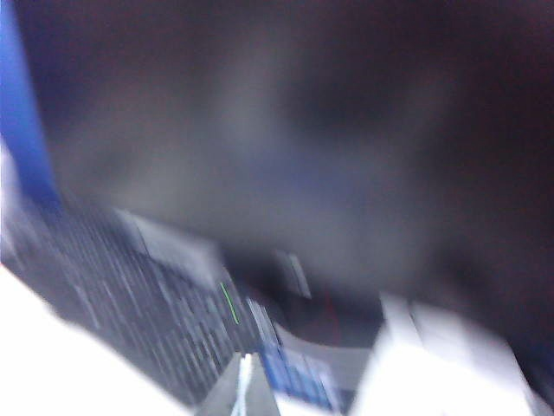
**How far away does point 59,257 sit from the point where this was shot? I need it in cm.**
55 centimeters

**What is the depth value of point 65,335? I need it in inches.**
19 inches

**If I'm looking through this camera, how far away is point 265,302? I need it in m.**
0.50 meters

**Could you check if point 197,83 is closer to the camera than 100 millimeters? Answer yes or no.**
No

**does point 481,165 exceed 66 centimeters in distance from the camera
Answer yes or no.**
No

